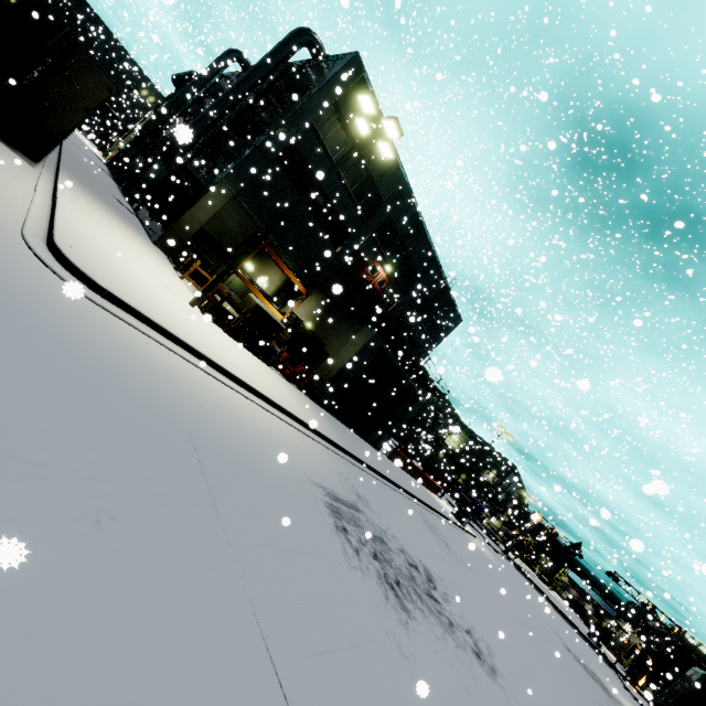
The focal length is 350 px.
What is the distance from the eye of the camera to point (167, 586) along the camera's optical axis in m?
3.12

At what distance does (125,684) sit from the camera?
2.29 meters

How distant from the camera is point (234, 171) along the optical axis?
18500mm

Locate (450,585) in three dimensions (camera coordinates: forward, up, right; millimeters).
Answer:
(11609, -7637, 3211)

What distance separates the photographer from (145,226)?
68.8 feet

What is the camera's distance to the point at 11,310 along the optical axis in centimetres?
454

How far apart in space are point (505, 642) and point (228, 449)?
11552 millimetres

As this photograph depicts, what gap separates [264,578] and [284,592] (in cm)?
33

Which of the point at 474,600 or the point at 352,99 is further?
the point at 352,99

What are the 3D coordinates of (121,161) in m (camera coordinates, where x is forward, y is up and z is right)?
(37.12, 20.13, -24.31)

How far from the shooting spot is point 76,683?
6.90 feet

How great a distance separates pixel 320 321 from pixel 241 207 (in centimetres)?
776

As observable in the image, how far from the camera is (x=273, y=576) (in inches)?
174

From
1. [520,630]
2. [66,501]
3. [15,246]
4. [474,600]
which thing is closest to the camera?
[66,501]

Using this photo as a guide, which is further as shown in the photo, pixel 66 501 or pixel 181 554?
pixel 181 554

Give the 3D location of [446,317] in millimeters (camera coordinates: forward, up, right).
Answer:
(35562, 3612, 9391)

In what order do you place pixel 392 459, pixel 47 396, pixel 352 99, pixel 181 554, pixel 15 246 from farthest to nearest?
pixel 392 459
pixel 352 99
pixel 15 246
pixel 47 396
pixel 181 554

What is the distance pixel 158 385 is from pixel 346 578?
4.65m

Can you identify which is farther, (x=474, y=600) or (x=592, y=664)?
(x=592, y=664)

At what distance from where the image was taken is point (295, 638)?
3885 millimetres

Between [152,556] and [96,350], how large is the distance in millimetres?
3590

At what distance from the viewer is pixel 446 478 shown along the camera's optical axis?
55812 millimetres

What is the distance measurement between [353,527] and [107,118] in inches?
3280
